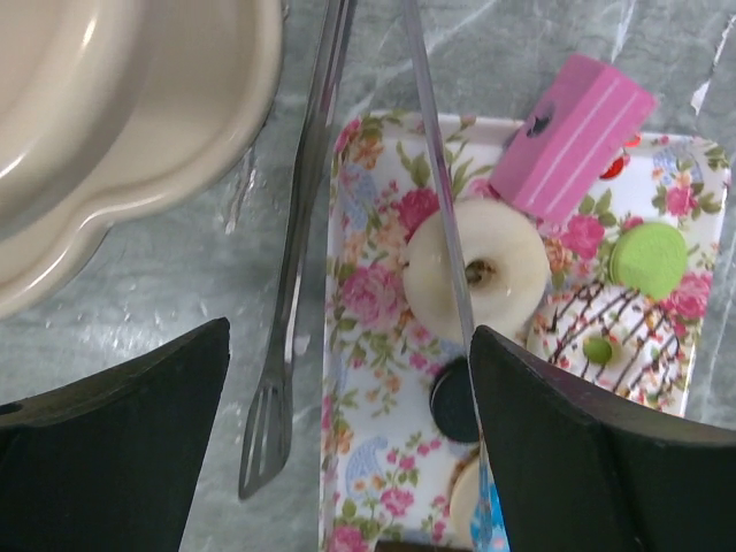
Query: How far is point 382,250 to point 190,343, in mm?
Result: That's roughly 124 mm.
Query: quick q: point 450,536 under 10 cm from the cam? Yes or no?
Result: no
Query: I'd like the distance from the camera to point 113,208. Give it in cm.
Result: I'd say 19.0 cm.
